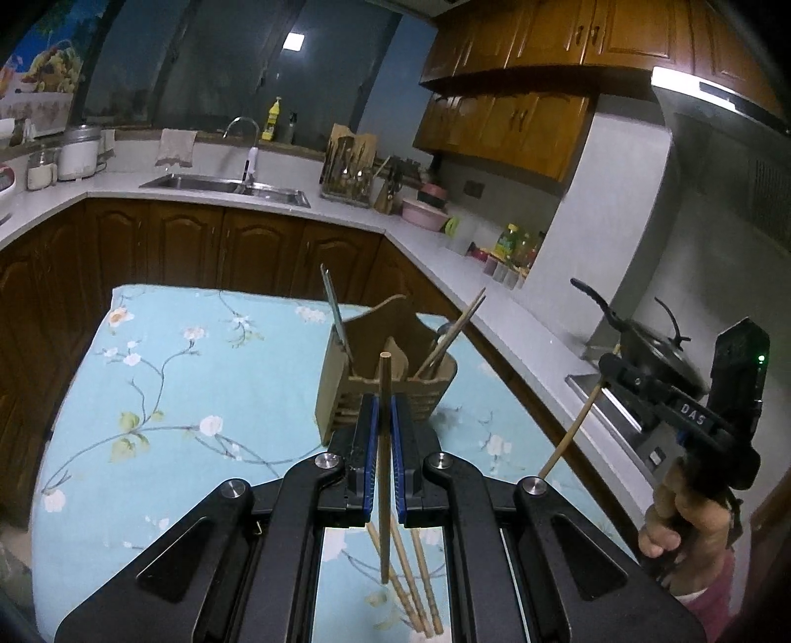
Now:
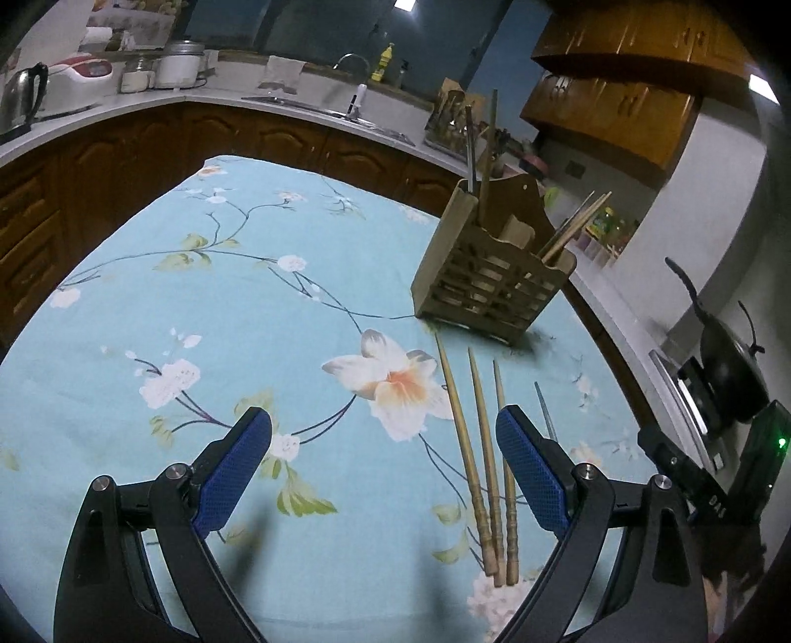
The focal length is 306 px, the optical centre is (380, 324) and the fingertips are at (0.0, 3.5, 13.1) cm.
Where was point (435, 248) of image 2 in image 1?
[327, 382]
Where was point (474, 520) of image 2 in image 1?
[399, 599]
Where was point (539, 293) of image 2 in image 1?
[426, 400]
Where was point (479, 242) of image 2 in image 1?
[357, 389]
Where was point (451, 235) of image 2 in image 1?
[334, 381]
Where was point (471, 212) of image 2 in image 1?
[344, 368]
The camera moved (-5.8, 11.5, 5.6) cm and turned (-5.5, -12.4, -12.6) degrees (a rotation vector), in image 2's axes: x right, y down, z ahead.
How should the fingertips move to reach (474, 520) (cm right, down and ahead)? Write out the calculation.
Match in image 1: (399, 599)
Lens distortion: too large to triangulate
Depth ~ 17.5 cm
Right of the camera ~ 6.6 cm
Down from the camera ~ 13.7 cm
Offset = (right, down, depth) - fingertips = (6.6, 13.7, 17.5) - (0.0, 3.5, 13.1) = (6.6, 10.2, 4.4) cm
Between the fingers? no
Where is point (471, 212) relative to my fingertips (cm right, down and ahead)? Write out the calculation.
Match in image 1: (344, 368)
Lens distortion: too large to triangulate
Depth ~ 24.9 cm
Right of the camera ~ 8.0 cm
Down from the camera ~ -9.9 cm
Offset = (right, down, depth) - fingertips = (8.0, -9.9, 24.9) - (0.0, 3.5, 13.1) = (8.0, -13.4, 11.8) cm
Between the fingers? no
